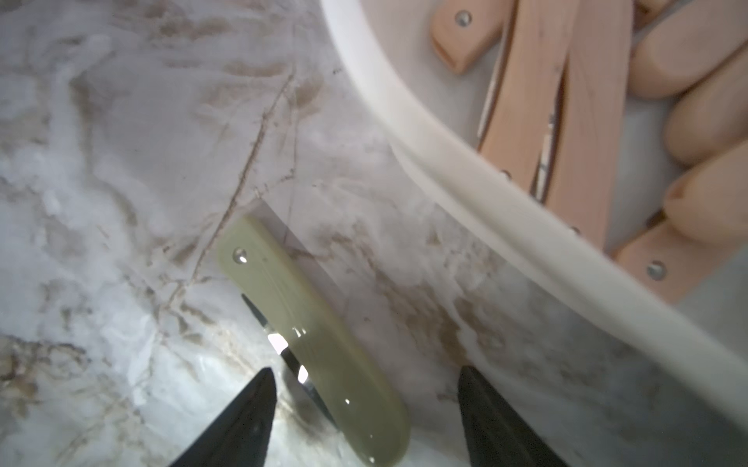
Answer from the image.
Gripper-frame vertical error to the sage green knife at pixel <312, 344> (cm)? up by 1.2 cm
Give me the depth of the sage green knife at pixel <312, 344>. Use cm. 9.4 cm
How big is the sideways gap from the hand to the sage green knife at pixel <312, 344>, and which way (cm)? left by 2.1 cm
